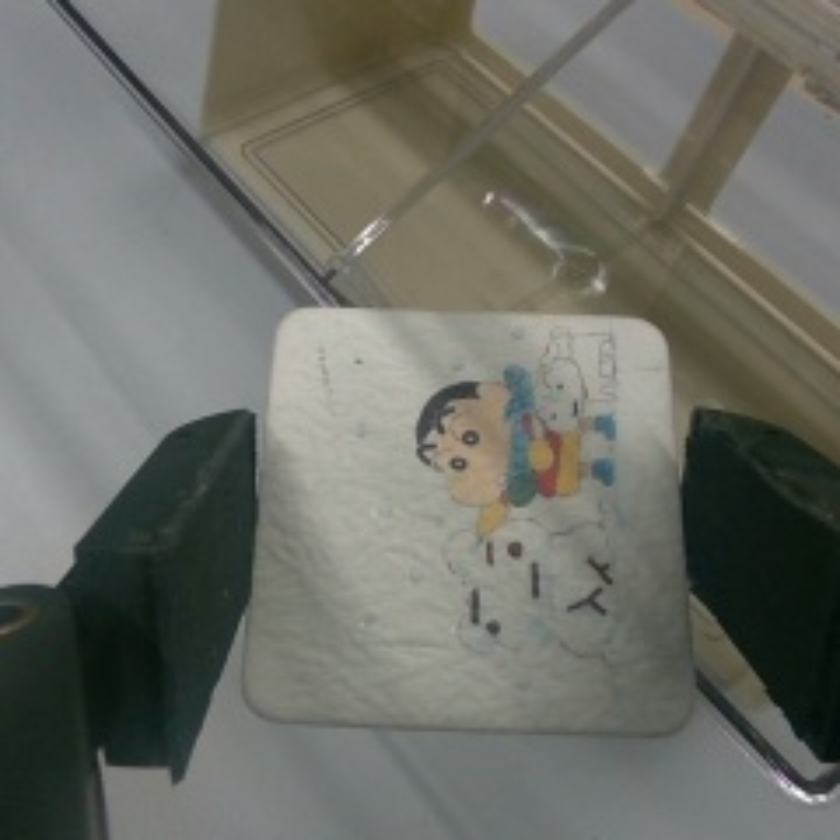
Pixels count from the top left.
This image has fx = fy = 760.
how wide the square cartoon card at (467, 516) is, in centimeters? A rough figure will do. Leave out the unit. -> 5
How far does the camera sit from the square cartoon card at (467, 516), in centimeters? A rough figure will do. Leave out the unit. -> 9
